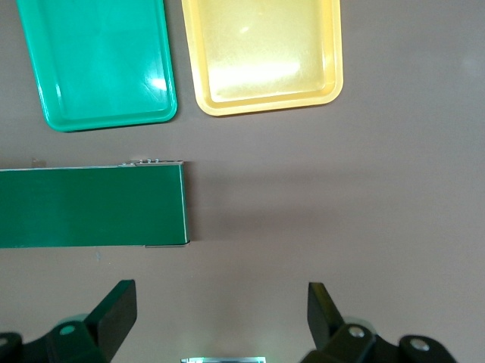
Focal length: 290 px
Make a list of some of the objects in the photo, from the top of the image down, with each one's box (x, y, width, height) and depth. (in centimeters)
- yellow plastic tray: [183, 0, 160, 116]; 53.6 cm
- green plastic tray: [17, 0, 160, 132]; 54.5 cm
- green plastic tray: [0, 162, 189, 86]; 53.0 cm

